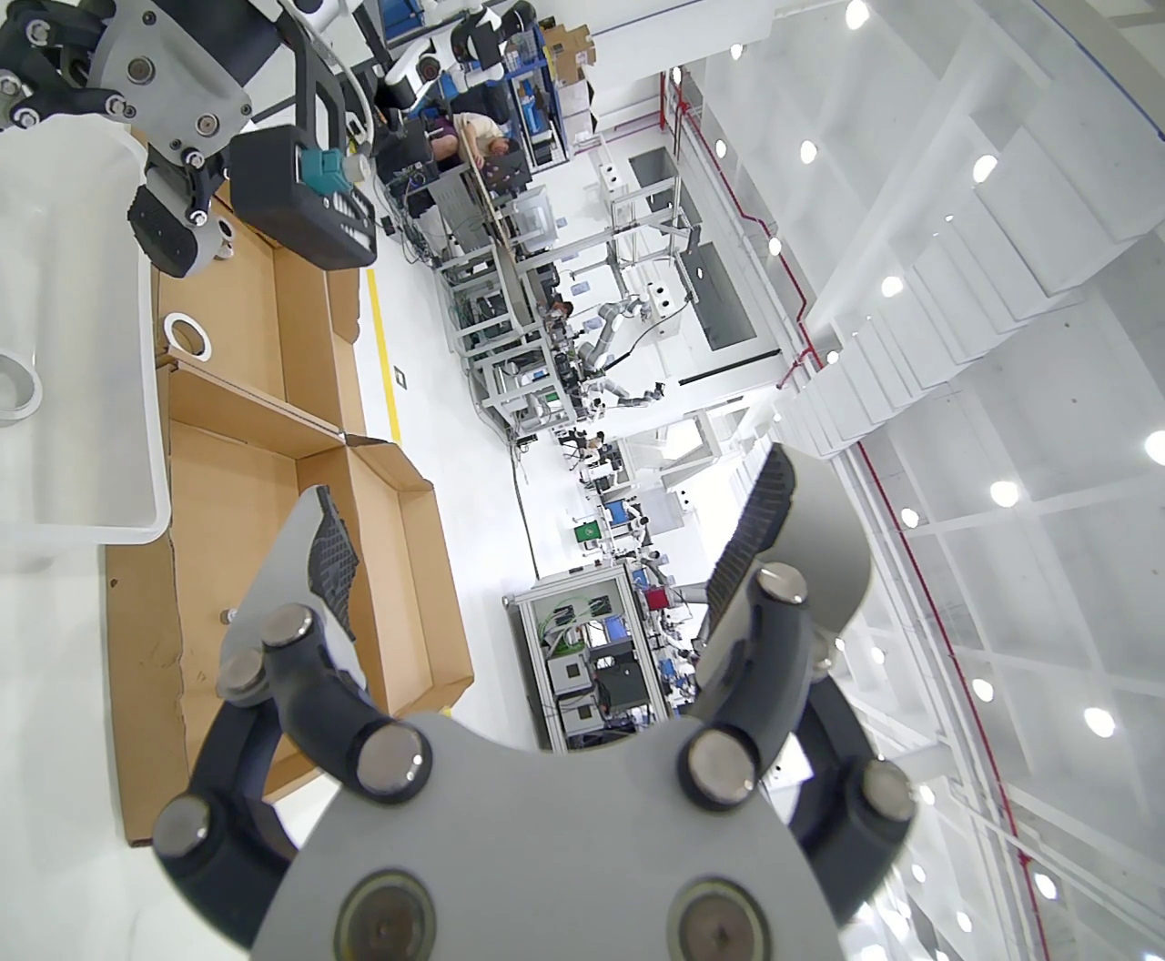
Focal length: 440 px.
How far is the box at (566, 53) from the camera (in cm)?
369.8
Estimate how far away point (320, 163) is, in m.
0.170
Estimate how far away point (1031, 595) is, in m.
3.401
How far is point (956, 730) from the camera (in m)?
4.538
